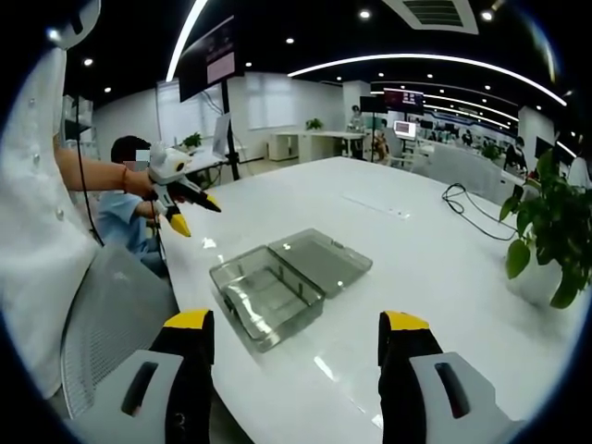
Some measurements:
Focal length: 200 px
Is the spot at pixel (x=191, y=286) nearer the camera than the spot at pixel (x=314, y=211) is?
yes

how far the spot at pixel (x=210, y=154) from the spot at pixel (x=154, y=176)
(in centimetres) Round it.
approx 88 cm

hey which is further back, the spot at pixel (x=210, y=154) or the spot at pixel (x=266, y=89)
The spot at pixel (x=266, y=89) is deeper.

